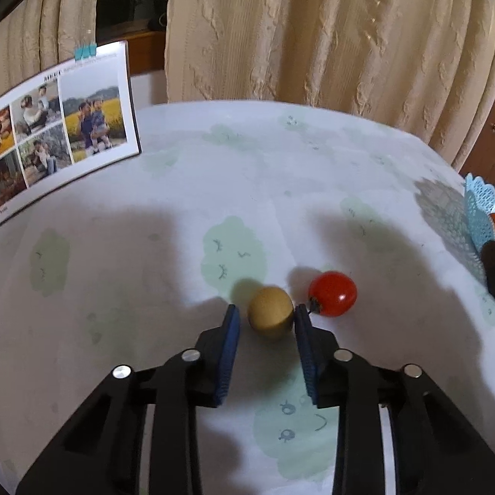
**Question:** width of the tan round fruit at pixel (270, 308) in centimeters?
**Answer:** 2.3 cm

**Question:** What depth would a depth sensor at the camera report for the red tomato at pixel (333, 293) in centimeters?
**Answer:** 12.5 cm

